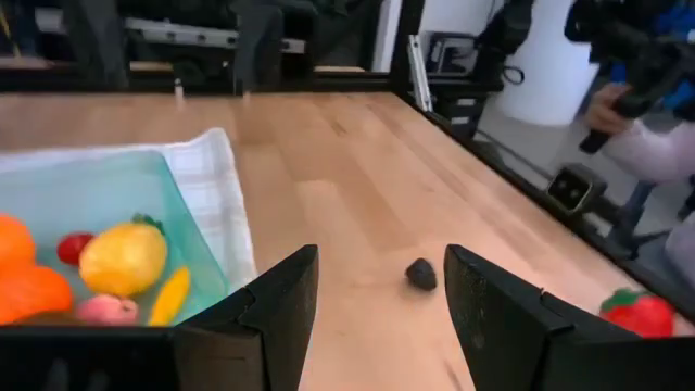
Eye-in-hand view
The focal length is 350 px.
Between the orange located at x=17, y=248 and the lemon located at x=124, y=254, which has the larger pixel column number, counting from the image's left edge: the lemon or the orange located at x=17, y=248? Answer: The lemon.
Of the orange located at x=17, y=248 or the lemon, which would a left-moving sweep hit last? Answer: The orange.
